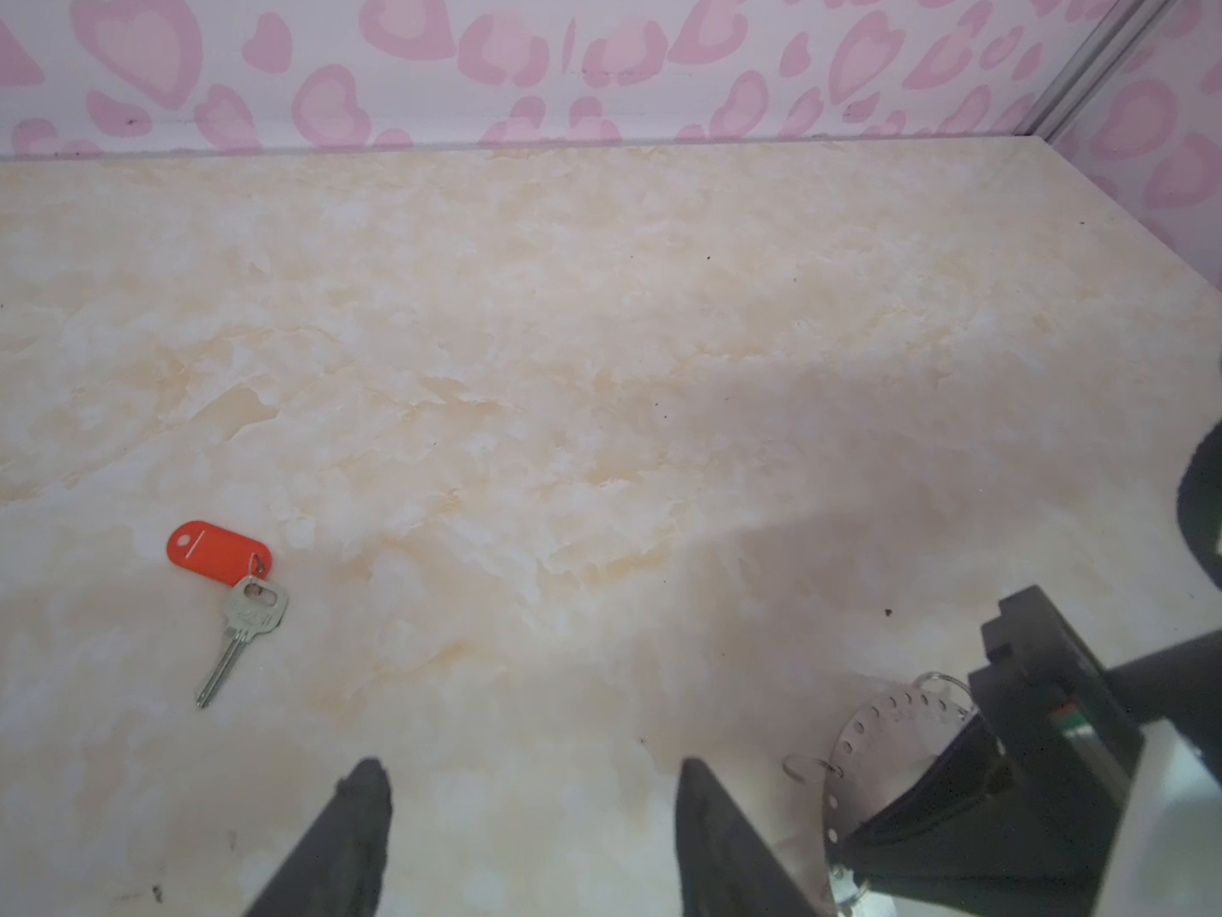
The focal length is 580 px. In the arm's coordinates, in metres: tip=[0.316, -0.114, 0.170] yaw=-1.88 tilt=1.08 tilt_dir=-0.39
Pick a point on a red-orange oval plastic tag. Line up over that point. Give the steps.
Red-orange oval plastic tag: pixel (214, 553)
Going straight down, the gripper lands at: (457, 852)
Offset right in the picture ≈ -0.119 m
Offset up in the picture ≈ 0.109 m
Picture right, in the arm's axes = (cos(yaw), sin(yaw)) = (cos(-1.88), sin(-1.88)) = (-0.304, -0.953)
Picture up, in the arm's axes = (-sin(yaw), cos(yaw)) = (0.953, -0.304)
Move = offset right * picture right + offset up * picture up = -0.119 * (-0.304, -0.953) + 0.109 * (0.953, -0.304) = (0.140, 0.080) m
Target = tip + move = (0.316, -0.114) + (0.140, 0.080) = (0.456, -0.034) m
Distance to move = sqrt(0.140^2 + 0.080^2) = 0.161 m
Already lined up (within 0.02 m)? 0.161 >= 0.02, so no
